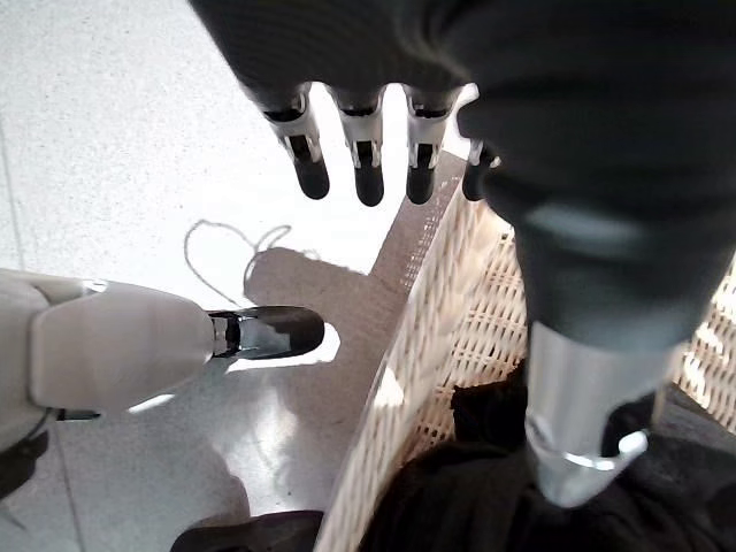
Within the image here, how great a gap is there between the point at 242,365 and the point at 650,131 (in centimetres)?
51.3

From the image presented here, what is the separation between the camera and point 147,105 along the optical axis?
0.507 metres

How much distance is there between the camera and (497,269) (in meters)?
0.245

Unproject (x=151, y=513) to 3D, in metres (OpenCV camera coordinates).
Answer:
(-0.283, 0.273, 0.454)

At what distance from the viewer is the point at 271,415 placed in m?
0.495

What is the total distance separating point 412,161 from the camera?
0.168 meters

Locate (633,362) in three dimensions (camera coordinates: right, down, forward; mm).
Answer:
(47, 12, 66)

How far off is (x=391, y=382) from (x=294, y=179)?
0.446 metres

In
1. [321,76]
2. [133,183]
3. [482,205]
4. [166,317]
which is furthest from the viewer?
[133,183]

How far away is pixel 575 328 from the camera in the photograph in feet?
0.218

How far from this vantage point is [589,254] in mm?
58

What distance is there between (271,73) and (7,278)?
165 millimetres

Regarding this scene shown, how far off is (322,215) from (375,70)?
47.7cm

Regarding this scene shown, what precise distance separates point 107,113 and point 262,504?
57.0 centimetres

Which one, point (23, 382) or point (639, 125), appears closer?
point (639, 125)

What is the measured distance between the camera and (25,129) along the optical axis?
1.544ft

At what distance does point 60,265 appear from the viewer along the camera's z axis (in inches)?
18.22

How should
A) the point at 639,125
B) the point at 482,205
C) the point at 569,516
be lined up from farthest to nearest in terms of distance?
the point at 482,205 → the point at 569,516 → the point at 639,125

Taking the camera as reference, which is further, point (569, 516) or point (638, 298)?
point (569, 516)

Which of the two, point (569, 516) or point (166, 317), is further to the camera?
point (166, 317)

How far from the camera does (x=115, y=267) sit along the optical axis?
18.75 inches

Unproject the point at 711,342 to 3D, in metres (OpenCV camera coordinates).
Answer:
(0.239, 0.032, 0.256)

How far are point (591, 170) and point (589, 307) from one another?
0.078 feet
